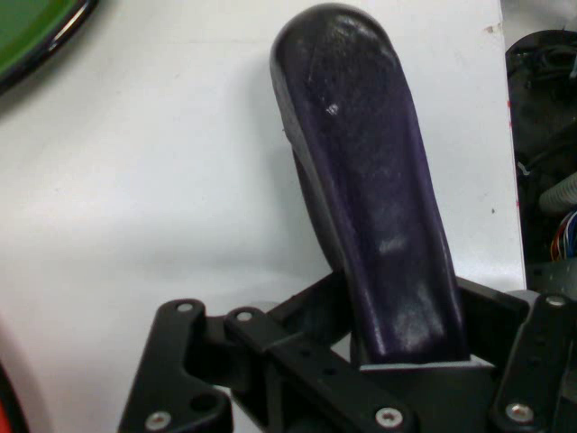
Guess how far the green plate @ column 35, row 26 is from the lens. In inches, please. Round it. About 8 inches.
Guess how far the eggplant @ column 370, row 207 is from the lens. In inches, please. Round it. About 6 inches.
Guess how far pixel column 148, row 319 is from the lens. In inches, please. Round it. About 8 inches.
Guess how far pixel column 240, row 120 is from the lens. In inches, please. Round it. About 8 inches.
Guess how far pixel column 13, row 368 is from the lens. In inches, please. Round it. About 7 inches.
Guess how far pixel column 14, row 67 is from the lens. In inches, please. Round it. About 8 inches.
